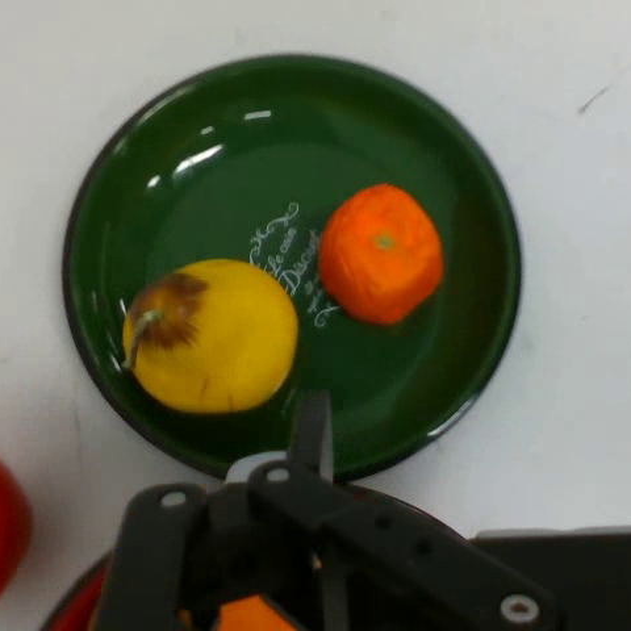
How wide does the hand have to open to take the orange tangerine at (380, 254) (centimetres)?
6.1 centimetres
depth of the yellow pear at (209, 335)
[centimetres]
33.0 centimetres
